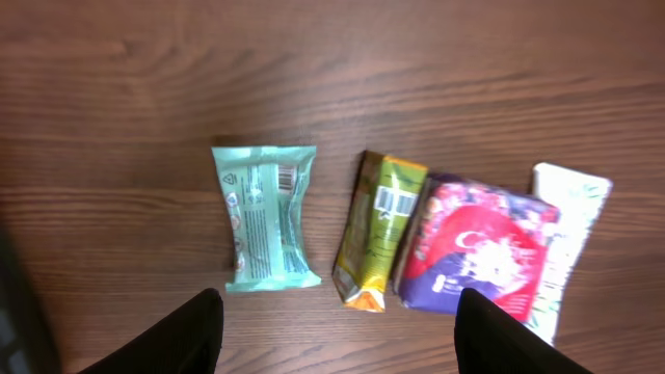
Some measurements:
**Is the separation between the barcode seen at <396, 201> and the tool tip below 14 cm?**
No.

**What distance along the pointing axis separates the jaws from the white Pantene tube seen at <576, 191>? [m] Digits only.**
0.233

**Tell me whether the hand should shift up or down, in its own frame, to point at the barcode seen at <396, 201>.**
down

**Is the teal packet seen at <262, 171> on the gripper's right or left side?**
left

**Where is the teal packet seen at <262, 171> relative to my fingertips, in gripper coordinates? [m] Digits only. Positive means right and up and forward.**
[-0.060, -0.042, 0.192]

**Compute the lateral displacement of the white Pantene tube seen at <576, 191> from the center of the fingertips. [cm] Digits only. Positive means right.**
24.6

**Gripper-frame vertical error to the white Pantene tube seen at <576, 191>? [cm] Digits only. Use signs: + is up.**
-8.1

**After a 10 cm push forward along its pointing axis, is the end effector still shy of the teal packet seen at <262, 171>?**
Yes.

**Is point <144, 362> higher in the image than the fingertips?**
No.

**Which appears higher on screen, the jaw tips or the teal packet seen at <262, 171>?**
The teal packet seen at <262, 171>.

